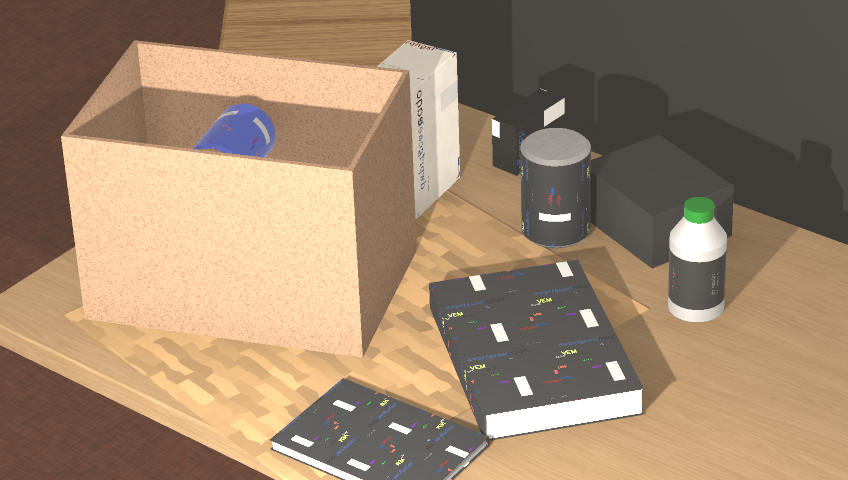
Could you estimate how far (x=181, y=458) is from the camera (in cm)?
369.0

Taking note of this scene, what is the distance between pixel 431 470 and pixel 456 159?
1.739 feet

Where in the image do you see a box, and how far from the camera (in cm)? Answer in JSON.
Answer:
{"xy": [652, 195], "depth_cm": 265.2}

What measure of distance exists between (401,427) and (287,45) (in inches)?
56.96

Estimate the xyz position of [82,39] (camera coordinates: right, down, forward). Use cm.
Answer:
(-64.5, -37.9, 477.1)

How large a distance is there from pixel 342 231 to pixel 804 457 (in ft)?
1.62

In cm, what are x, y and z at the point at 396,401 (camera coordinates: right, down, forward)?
(-2.7, 15.7, 245.0)

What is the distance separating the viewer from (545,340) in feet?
8.18

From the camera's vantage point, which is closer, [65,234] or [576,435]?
[576,435]

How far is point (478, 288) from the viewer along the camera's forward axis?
2573 millimetres

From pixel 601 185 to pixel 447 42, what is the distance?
1.556 feet

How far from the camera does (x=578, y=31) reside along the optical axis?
9.663ft

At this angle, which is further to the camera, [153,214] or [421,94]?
[421,94]

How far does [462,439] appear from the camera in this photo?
2.40m

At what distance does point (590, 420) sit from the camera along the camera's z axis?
7.976 feet

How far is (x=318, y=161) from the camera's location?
265.9cm

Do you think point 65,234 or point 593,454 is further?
point 65,234

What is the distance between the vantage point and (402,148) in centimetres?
258.4
